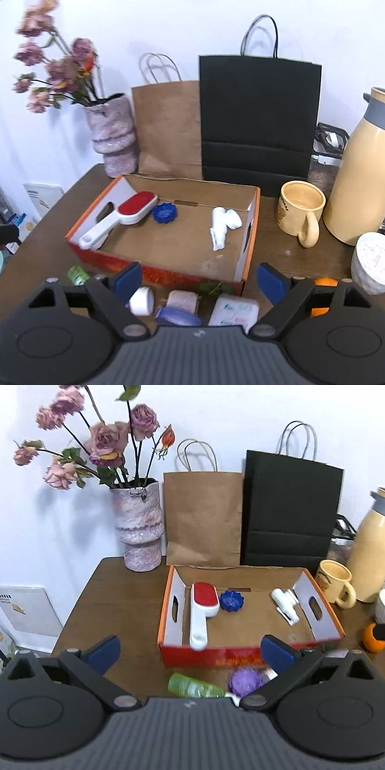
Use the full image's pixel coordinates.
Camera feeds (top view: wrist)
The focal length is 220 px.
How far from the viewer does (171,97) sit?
516 mm

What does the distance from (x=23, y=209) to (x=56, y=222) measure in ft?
4.08

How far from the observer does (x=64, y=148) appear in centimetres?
82.4

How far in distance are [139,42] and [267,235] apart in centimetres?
59.2

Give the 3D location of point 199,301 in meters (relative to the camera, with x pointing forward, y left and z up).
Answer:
(0.322, -0.010, -0.175)

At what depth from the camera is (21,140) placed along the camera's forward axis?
0.88 meters

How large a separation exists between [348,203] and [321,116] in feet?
0.84

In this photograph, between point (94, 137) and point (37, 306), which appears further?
point (94, 137)

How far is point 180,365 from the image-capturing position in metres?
0.04

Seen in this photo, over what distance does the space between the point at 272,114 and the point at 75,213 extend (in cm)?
54.6

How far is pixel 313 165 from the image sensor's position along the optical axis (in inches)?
17.87

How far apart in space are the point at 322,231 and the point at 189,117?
41.2cm

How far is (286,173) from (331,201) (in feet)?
0.41

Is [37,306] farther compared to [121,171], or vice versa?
[121,171]

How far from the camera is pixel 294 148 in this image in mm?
442

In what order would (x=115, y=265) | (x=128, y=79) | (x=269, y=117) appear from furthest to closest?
(x=128, y=79) → (x=269, y=117) → (x=115, y=265)

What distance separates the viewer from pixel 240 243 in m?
0.41

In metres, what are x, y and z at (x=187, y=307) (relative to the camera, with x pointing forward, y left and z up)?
(0.286, 0.008, -0.166)

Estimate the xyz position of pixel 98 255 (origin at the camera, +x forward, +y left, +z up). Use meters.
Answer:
(0.347, 0.165, -0.106)

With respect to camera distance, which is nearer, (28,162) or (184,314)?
(184,314)

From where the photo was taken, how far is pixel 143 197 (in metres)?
0.51

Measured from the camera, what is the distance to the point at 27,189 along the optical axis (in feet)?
3.68

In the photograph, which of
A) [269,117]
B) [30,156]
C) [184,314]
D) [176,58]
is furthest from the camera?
[30,156]
